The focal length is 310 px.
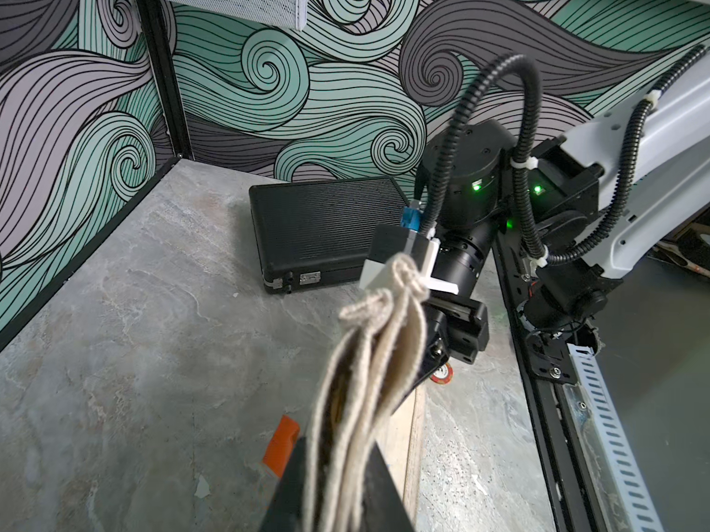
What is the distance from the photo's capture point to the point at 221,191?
63.5 centimetres

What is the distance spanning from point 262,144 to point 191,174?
16.9 centimetres

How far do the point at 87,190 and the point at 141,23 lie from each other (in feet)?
1.025

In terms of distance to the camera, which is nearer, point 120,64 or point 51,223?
point 51,223

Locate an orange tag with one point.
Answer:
[281,440]

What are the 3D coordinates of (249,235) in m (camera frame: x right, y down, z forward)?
(-0.196, -0.052, 0.569)

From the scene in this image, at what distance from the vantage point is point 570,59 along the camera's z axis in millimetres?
555

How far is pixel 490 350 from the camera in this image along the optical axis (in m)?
0.497

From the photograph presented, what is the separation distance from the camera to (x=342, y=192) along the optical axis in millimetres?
592

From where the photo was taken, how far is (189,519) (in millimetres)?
309

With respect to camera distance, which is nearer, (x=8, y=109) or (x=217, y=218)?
(x=8, y=109)

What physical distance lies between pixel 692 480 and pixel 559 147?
45.7 centimetres

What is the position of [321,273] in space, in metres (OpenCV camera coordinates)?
(-0.053, 0.011, 0.489)

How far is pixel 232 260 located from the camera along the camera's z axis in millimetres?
527

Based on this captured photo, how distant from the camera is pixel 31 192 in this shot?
1.386 feet

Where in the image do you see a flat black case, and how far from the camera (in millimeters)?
[319, 228], 518 millimeters

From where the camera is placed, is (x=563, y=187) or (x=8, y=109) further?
(x=8, y=109)

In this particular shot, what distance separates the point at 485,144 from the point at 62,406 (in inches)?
20.48

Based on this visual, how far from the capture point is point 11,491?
0.971 ft
